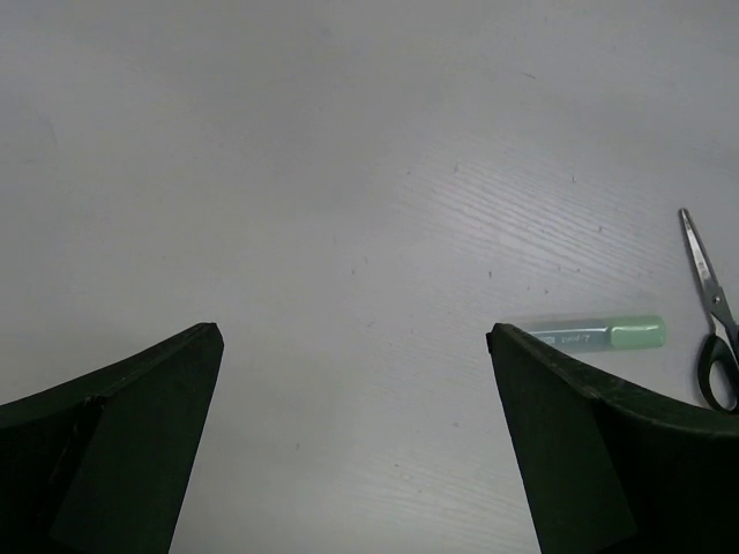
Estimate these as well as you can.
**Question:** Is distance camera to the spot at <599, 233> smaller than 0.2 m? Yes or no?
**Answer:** No.

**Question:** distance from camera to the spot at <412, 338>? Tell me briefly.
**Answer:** I'd estimate 0.317 m.

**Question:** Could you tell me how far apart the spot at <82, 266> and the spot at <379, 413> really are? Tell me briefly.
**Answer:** About 0.224 m apart.

